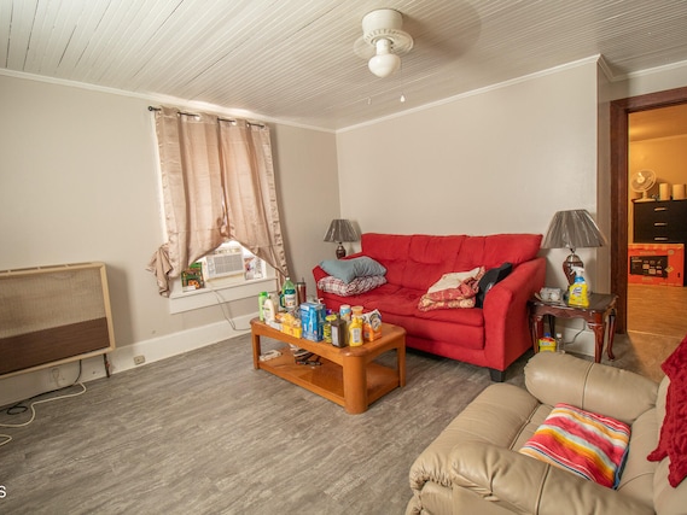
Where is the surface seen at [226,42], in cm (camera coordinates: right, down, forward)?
(-75, -137, 235)

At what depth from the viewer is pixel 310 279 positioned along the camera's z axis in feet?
15.0

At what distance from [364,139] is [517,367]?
3057 mm

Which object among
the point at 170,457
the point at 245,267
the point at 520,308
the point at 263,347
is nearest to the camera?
the point at 170,457

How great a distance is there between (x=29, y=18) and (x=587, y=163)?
3.78 metres

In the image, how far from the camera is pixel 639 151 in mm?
6077

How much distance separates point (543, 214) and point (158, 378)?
3513 millimetres

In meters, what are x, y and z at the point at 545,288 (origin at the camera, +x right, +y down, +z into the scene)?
(1.55, 0.24, 2.76)

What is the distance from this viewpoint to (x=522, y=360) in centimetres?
295

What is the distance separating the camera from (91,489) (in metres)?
1.79

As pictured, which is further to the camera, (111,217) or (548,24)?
(111,217)

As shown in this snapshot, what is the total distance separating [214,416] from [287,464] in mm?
736

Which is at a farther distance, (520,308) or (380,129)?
(380,129)

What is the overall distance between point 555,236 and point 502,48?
56.0 inches

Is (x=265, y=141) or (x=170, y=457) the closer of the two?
(x=170, y=457)

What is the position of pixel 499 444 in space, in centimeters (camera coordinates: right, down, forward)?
(55, 66, 128)

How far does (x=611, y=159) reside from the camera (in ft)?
10.4

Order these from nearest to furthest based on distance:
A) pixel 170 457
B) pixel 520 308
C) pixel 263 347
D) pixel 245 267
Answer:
pixel 170 457
pixel 520 308
pixel 263 347
pixel 245 267

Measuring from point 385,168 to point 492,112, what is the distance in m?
1.32

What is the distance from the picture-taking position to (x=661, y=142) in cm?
580

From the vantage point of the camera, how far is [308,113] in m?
4.00

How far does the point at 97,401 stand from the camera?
266cm

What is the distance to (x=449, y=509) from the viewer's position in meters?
1.20
